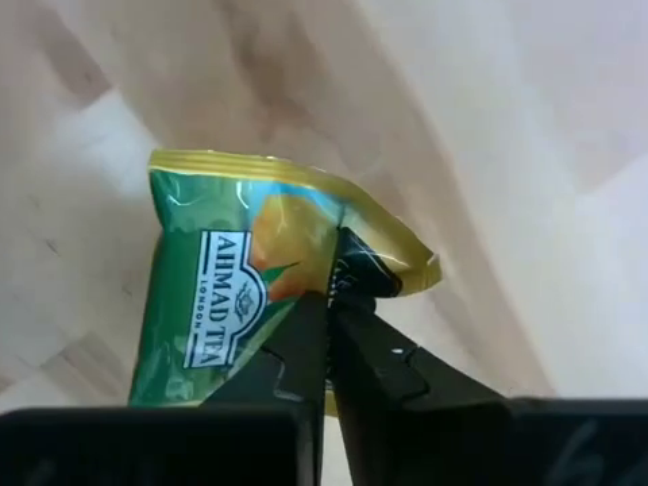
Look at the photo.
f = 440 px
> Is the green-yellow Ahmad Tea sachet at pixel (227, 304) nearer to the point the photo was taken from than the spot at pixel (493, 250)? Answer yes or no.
yes
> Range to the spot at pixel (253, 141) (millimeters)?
107
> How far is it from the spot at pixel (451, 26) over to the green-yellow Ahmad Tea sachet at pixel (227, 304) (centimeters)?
8.6
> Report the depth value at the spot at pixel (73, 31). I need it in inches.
3.6
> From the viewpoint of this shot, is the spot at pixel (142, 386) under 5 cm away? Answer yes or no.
no
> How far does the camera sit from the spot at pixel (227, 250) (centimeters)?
9.2
